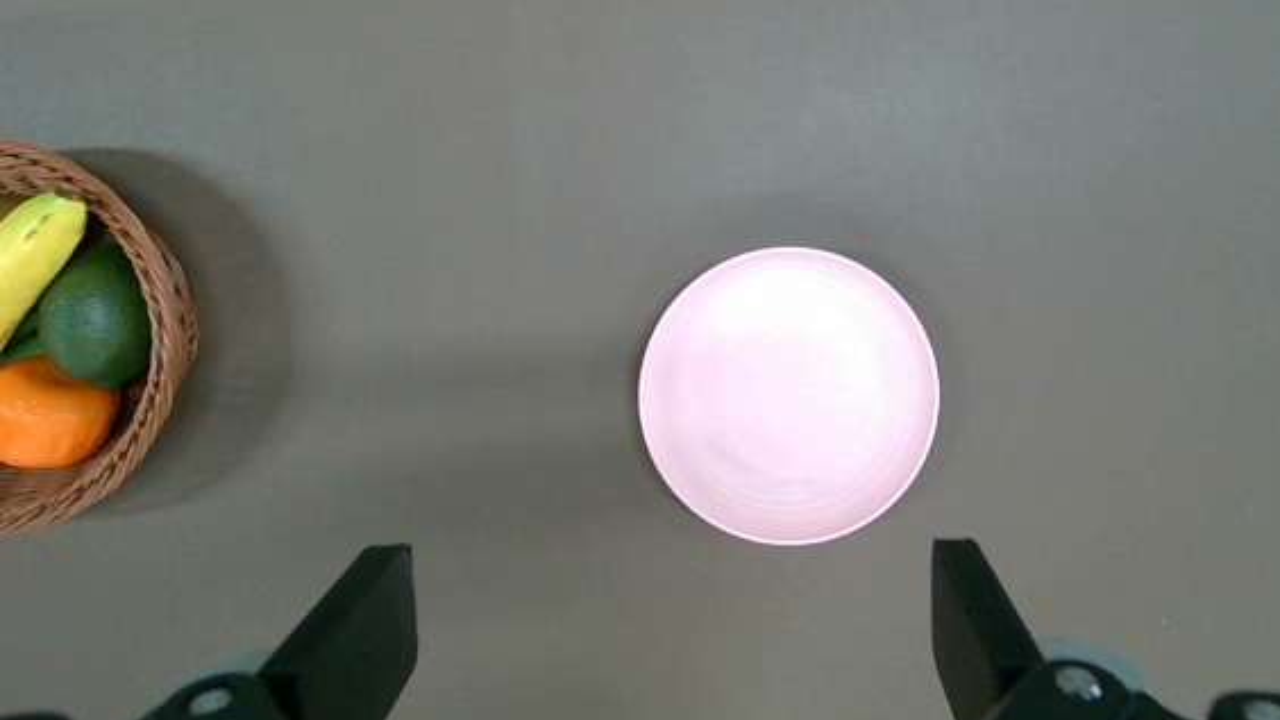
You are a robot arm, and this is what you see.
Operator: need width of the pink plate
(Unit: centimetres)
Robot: 20 cm
